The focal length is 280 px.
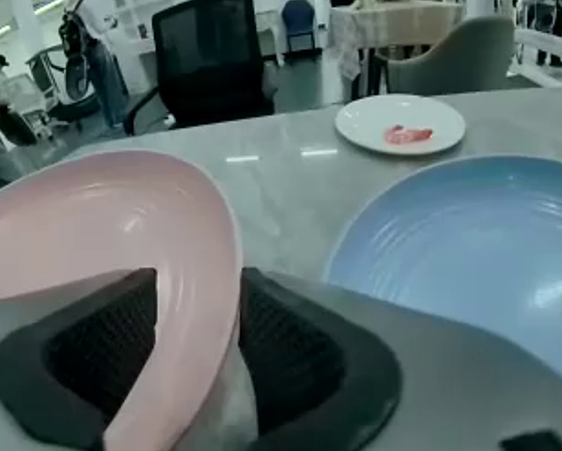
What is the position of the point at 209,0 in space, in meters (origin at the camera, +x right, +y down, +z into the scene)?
(-0.249, -0.908, 0.861)

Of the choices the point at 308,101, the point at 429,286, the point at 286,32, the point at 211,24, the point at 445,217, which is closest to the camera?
the point at 429,286

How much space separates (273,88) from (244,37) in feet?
1.19

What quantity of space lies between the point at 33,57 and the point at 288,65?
3349 mm

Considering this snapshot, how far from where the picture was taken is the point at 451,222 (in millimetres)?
205

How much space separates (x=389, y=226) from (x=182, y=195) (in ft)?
0.46

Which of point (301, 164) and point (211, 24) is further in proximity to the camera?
point (211, 24)

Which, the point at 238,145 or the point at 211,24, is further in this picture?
the point at 211,24

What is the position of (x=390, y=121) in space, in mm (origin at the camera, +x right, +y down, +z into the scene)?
(139, -117, 327)

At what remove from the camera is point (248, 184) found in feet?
0.94

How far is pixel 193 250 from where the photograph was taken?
150mm

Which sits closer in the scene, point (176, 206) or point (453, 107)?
point (176, 206)

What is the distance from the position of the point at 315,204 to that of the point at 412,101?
0.23 meters

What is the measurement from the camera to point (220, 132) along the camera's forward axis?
37.7 centimetres

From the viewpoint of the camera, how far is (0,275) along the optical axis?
129mm

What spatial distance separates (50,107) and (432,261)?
3.62 meters

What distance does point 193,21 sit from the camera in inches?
35.07

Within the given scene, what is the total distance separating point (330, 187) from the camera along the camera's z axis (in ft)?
0.89

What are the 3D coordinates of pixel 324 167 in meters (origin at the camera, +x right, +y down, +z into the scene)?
(0.047, -0.058, 0.292)

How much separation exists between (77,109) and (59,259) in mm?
3691

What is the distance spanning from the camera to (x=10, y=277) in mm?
131

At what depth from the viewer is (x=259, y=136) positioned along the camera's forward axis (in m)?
0.35

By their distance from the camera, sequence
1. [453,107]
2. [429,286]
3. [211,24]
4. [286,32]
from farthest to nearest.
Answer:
[286,32] → [211,24] → [453,107] → [429,286]
